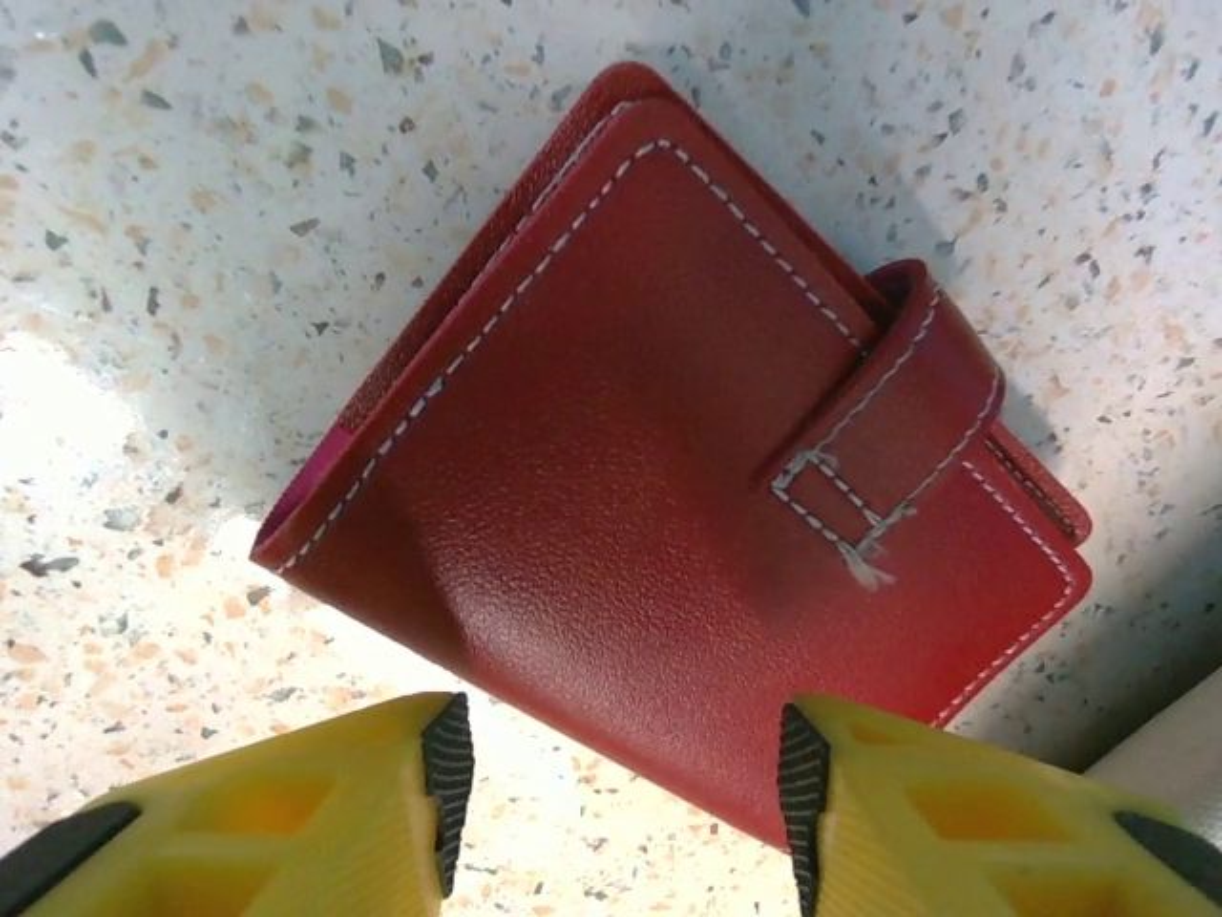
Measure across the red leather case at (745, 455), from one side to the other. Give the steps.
Actual size ≈ 7.9 cm
Edge pixels: (552, 727), (879, 268)
Size in pixels = √((879 - 552)² + (727 - 268)²) = 564 px
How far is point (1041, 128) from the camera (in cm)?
10.6
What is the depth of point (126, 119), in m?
0.082
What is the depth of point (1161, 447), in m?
0.133
